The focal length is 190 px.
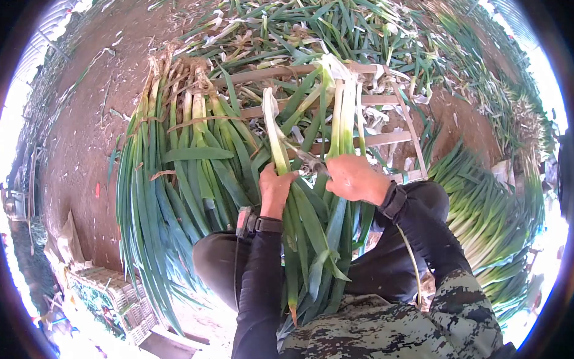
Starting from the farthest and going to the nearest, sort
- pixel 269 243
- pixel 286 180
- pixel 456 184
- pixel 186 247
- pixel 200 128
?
pixel 456 184
pixel 200 128
pixel 186 247
pixel 286 180
pixel 269 243

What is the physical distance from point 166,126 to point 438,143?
1.483 m

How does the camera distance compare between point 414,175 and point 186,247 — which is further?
point 414,175

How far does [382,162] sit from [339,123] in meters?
0.378

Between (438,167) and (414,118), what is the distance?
34.3 cm

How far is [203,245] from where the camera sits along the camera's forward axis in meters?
0.351

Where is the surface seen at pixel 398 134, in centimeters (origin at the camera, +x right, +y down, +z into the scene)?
(45.9, -18.3, 66.2)

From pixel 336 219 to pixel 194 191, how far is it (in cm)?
39.2

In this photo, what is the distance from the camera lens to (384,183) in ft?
1.013

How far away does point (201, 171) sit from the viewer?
1.714 ft

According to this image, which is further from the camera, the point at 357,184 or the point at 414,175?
the point at 414,175

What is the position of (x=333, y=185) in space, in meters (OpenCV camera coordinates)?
(0.093, 0.012, 0.369)

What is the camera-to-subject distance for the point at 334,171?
0.363m

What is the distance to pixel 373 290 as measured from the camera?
397 millimetres

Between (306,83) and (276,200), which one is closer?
(276,200)

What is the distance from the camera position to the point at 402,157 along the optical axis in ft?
3.107

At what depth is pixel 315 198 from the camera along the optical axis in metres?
0.527

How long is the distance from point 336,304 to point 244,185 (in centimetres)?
44.2

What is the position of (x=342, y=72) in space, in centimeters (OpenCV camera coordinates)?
(21.0, -40.5, 61.3)

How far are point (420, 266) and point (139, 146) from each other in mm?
854

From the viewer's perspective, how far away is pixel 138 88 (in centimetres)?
96.9

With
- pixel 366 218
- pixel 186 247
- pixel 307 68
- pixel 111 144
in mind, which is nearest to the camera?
pixel 186 247

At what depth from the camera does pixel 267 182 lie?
1.378ft
